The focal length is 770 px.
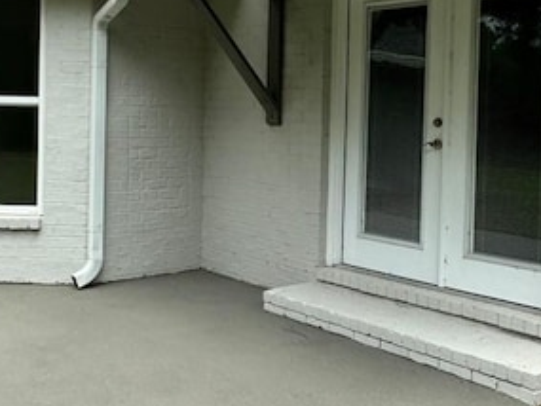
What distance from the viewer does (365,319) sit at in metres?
5.08

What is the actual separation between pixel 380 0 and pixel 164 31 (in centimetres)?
213

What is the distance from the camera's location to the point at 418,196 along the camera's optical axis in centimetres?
548

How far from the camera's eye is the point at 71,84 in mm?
6407

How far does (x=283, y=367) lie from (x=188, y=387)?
616mm

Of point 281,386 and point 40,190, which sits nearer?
point 281,386

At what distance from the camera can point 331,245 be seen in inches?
241

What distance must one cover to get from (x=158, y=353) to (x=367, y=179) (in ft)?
6.76

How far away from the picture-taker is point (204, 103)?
23.5 feet

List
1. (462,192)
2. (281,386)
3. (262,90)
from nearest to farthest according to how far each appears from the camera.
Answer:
1. (281,386)
2. (462,192)
3. (262,90)

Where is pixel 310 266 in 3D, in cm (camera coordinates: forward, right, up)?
(619, 32, -49)

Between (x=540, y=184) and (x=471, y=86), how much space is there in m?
0.79

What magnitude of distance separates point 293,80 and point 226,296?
1818mm

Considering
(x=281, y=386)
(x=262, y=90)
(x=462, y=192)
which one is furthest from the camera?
(x=262, y=90)

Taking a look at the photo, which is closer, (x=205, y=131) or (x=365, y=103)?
(x=365, y=103)

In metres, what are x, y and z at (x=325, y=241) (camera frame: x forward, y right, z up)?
(6.10, 0.43, -0.29)

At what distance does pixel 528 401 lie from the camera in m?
4.10

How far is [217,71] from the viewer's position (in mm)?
7035

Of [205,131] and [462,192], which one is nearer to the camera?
[462,192]

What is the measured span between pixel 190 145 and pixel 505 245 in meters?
3.18

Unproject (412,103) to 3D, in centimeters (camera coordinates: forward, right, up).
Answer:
(548, 102, 72)

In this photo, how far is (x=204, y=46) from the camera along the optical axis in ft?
23.3

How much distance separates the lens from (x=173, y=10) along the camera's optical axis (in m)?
6.86
